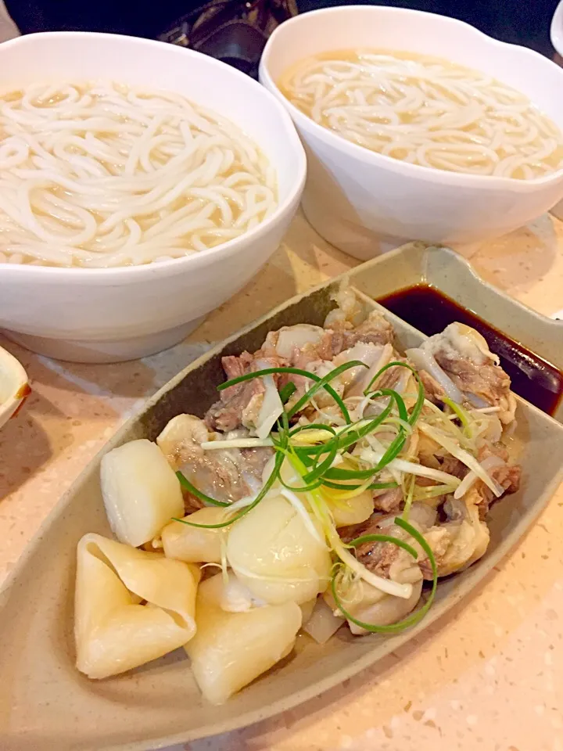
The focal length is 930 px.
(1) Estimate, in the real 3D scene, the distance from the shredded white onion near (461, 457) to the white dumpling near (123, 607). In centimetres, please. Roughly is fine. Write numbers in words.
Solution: thirteen centimetres
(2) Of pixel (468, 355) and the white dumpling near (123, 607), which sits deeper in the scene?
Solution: pixel (468, 355)
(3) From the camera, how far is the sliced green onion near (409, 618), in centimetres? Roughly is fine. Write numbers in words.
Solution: twenty-nine centimetres
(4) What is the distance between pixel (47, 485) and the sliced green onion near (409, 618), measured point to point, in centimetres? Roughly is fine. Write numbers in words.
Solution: fourteen centimetres
